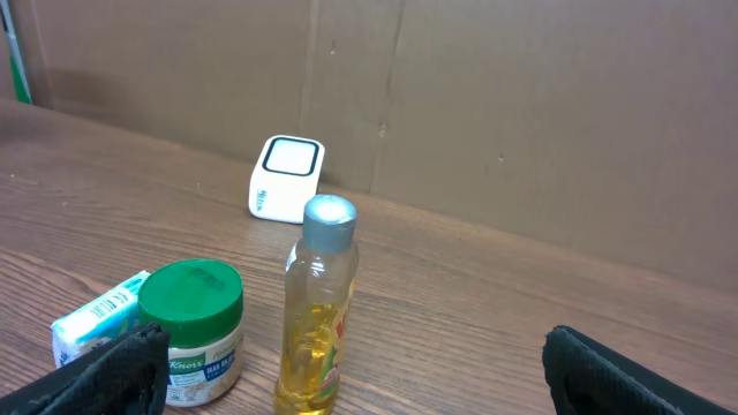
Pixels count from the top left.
1. Compute the distance along the gripper's forward axis from the finger tips to the bottle at pixel [324, 257].
4.4 inches
2. sideways move needed to align with the bottle at pixel [324, 257]?
Left 1.0 inches
